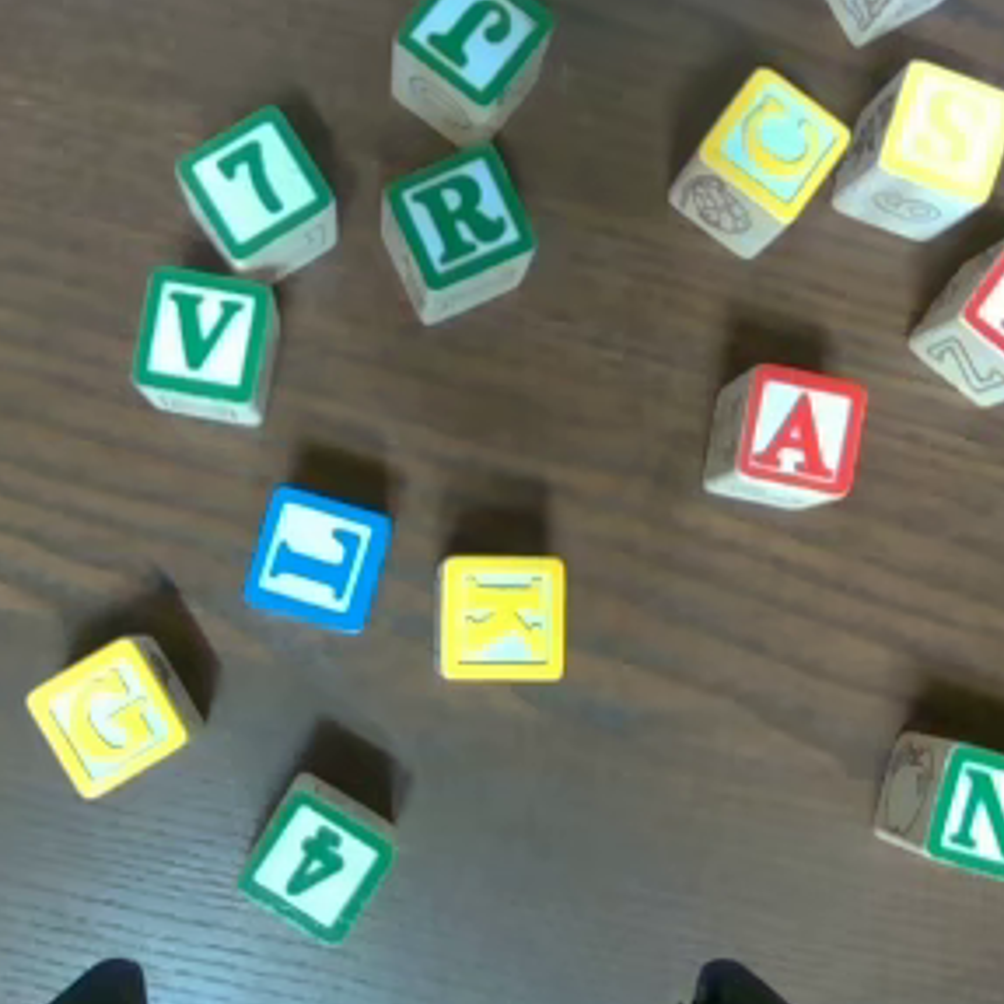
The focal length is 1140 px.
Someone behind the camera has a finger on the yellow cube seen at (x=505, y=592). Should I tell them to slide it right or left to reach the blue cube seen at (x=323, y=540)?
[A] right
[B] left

[B]

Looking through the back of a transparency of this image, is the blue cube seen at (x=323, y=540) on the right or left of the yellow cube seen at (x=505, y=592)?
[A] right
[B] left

[A]

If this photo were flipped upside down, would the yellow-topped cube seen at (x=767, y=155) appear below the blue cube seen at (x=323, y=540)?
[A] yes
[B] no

[A]

